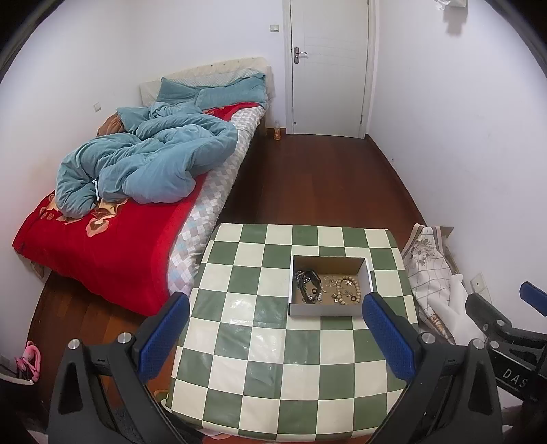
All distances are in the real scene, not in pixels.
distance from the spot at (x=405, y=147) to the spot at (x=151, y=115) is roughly 76 inches
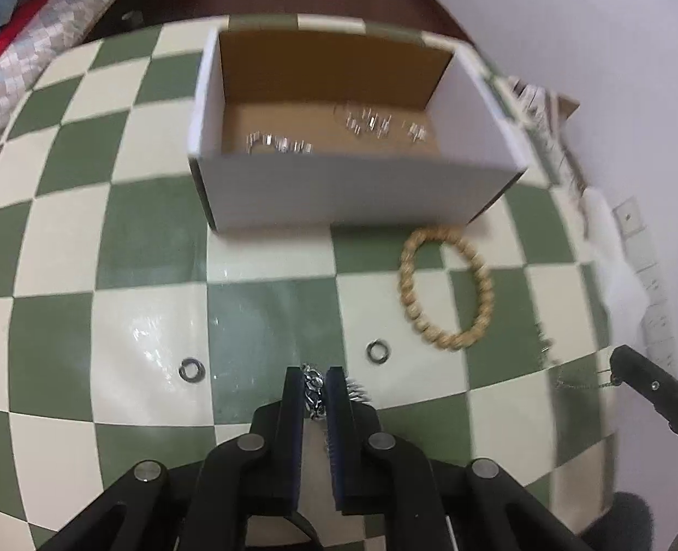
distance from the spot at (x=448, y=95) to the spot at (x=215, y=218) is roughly 8 inches
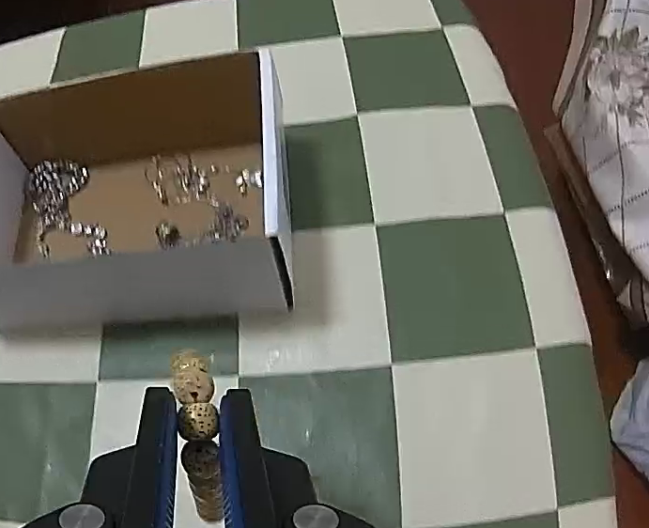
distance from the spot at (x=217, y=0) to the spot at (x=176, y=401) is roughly 16 inches
